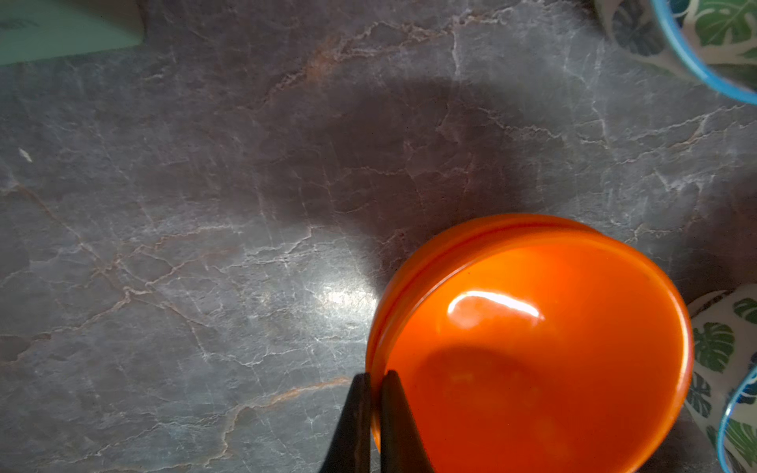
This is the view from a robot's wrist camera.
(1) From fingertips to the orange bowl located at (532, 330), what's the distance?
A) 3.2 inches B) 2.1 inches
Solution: A)
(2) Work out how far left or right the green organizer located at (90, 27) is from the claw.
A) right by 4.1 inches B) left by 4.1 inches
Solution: B)
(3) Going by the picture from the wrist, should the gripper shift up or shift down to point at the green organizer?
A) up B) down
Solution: A)
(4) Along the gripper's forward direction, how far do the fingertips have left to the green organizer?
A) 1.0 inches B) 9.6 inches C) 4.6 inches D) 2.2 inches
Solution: D)
